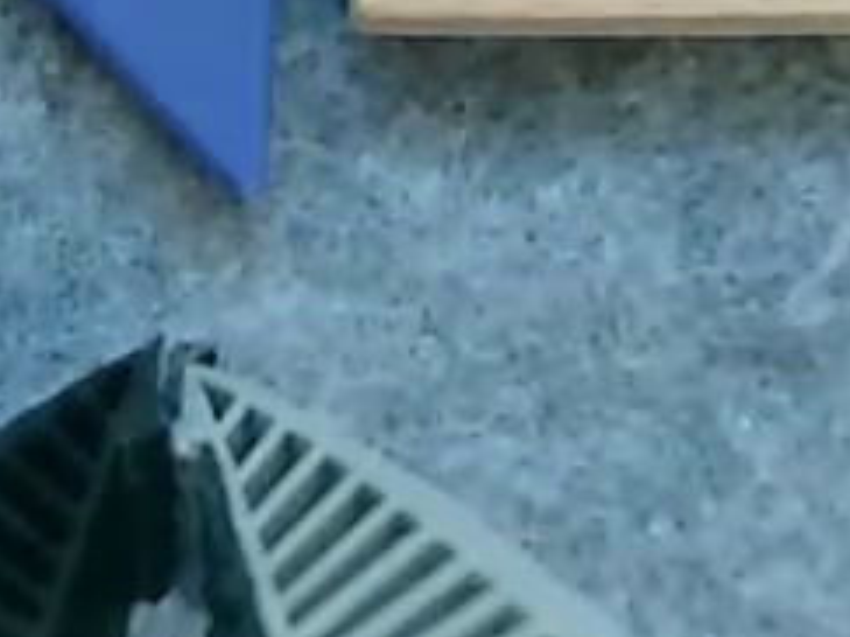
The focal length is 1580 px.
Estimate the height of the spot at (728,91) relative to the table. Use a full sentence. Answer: Measured up from the table, the spot at (728,91) is at 0.000 meters.
